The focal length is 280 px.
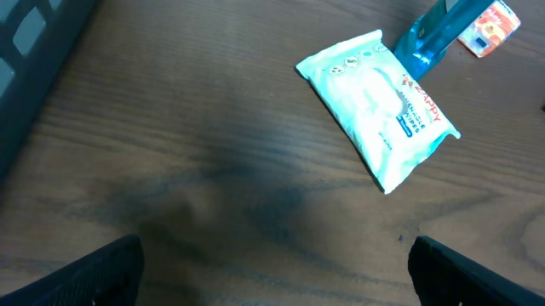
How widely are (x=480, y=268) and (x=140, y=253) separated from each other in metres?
0.103

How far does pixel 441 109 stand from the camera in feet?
0.878

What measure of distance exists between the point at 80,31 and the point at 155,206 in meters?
0.152

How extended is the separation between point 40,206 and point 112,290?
122mm

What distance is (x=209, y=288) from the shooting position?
166 mm

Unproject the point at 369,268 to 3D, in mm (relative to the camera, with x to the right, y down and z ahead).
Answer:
(66, 80, 192)

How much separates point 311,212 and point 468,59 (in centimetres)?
26.6

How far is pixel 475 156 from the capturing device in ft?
0.831

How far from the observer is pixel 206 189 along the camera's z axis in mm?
188

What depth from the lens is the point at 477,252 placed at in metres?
0.215

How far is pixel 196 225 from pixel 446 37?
0.809ft

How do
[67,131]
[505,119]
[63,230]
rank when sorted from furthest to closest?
[505,119]
[67,131]
[63,230]

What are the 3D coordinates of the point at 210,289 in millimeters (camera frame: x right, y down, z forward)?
(-39, 82, 166)

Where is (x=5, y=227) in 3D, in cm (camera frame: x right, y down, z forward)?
(-15.2, 4.2, 15.5)

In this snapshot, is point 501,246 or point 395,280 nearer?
point 395,280

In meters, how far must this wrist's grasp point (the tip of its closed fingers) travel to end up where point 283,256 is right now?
0.094

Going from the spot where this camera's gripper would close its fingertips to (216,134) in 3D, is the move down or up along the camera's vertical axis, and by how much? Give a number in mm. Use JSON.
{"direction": "up", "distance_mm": 48}

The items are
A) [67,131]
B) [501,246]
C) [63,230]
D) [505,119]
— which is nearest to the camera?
[63,230]

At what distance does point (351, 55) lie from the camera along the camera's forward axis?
0.752ft

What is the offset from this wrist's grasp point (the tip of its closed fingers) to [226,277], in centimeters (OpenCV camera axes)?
(-2.9, 4.3, 7.5)

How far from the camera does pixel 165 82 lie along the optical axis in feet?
0.696

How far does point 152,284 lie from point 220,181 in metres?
0.074

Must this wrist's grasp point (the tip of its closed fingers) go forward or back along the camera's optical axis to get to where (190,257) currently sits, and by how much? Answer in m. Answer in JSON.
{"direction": "forward", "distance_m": 0.074}

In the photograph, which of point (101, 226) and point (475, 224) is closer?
point (101, 226)

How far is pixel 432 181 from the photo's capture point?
0.232 metres

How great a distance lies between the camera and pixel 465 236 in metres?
0.218

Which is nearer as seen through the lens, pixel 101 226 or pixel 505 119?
pixel 101 226
